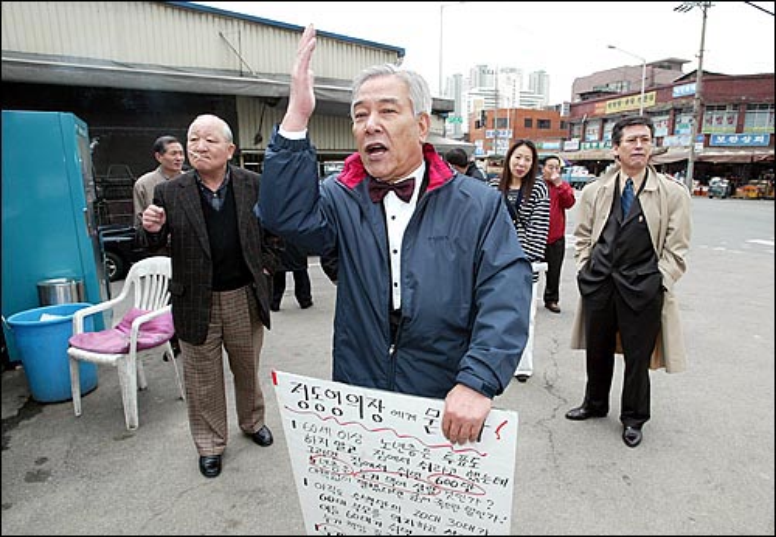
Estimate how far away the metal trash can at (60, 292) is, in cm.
329.0
